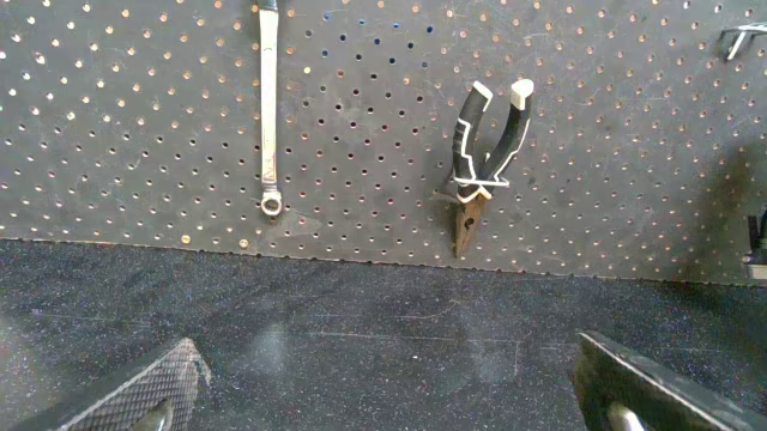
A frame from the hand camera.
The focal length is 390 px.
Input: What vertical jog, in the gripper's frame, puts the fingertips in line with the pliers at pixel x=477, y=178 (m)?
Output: In the end effector's frame, the vertical correction needed to align with the pliers at pixel x=477, y=178 is 0.038 m down.
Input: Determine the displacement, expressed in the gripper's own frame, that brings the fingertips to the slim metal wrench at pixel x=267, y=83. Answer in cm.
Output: In the end effector's own frame, reaching the slim metal wrench at pixel x=267, y=83 takes a move of 9.7 cm left, 3.3 cm up and 23.4 cm forward.
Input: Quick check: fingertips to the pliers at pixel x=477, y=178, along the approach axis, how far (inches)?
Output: Along the tool axis, the pliers at pixel x=477, y=178 sits beyond the tool tip by 9.0 in.
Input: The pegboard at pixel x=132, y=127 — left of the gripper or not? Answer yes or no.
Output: Yes
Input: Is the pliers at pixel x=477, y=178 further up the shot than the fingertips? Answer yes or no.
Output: Yes.
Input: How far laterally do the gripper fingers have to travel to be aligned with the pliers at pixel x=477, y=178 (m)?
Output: In the left-right direction, the pliers at pixel x=477, y=178 is displaced from the claw by 0.068 m right.
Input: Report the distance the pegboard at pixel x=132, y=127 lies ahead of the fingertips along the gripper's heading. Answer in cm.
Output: For the fingertips to be even with the pegboard at pixel x=132, y=127, the arm must advance 22.8 cm.
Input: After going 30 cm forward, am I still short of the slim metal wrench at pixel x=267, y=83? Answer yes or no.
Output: No
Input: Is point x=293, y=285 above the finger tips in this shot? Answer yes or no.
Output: Yes.
